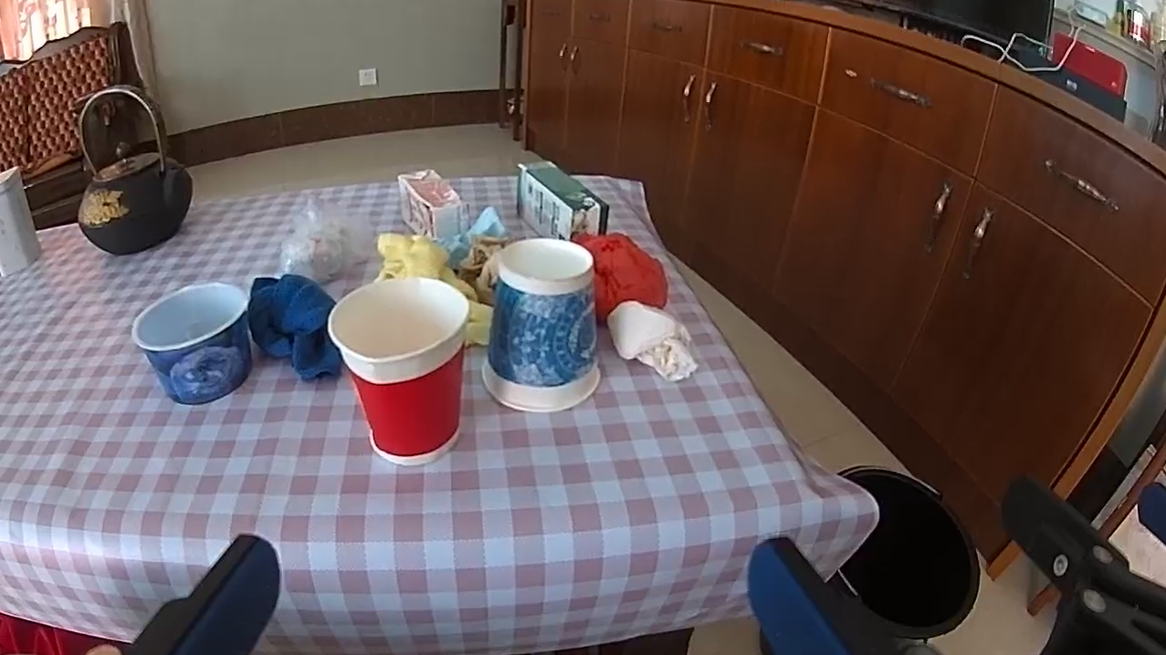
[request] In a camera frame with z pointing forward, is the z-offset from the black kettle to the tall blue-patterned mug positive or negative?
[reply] negative
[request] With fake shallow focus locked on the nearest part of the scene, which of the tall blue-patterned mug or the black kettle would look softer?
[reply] the black kettle
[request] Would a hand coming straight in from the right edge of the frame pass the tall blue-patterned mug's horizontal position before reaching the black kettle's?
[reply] yes
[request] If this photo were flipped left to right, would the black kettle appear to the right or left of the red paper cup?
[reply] right
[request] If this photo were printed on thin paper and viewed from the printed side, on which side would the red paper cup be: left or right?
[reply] left
